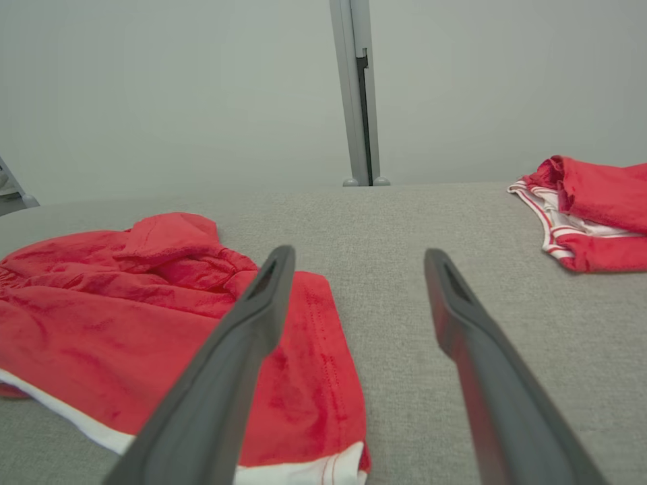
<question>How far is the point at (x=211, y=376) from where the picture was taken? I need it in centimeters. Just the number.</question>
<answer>6.6</answer>
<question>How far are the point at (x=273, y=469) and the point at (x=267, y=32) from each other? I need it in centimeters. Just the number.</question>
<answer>67.6</answer>
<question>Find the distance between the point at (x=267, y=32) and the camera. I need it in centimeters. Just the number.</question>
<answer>61.3</answer>
